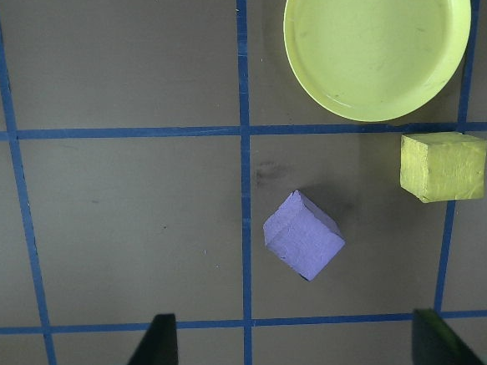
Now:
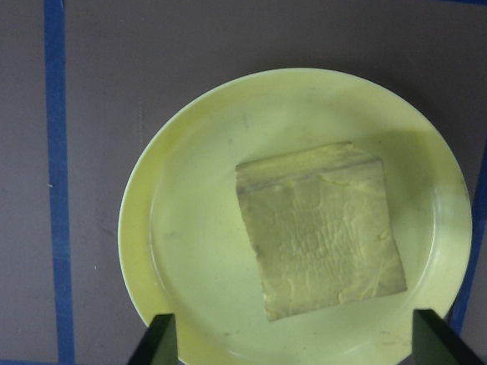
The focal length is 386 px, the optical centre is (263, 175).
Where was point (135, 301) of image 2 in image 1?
[292, 66]
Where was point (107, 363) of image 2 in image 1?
[268, 122]
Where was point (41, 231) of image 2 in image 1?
[232, 39]
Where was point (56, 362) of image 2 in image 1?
[239, 124]
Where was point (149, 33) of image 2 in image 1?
out of view
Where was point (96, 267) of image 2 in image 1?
[262, 59]
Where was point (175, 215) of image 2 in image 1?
[307, 20]
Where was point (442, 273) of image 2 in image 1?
[456, 39]
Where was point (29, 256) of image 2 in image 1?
[225, 55]
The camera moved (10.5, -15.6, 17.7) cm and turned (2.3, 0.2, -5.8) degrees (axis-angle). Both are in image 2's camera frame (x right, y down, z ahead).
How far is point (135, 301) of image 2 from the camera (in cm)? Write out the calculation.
In image 1: (292, 66)
Lens distortion: small
Corrected for the turn = (292, 66) rotated by (-2.3, -0.2, 5.8) degrees = (300, 86)
Parallax in y = 86 - 301 = -215 px
Pixels from centre = 86 - 175 = -89 px
Depth = (focal length * move down - pixels from centre * move ahead) / parallax = (386 * (-15.6) - (-89) * 17.7) / (-215) = (-6021.6 - (-1575.3)) / (-215) = -4446.3 / (-215) = 20.7 cm
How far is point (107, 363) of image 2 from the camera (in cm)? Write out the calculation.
In image 1: (268, 122)
Lens distortion: small
Corrected for the turn = (268, 122) rotated by (-2.3, -0.2, 5.8) degrees = (271, 138)
Parallax in y = 138 - 363 = -225 px
Pixels from centre = 138 - 175 = -37 px
Depth = (focal length * move down - pixels from centre * move ahead) / parallax = (386 * (-15.6) - (-37) * 17.7) / (-225) = (-6021.6 - (-654.9)) / (-225) = -5366.7 / (-225) = 23.9 cm
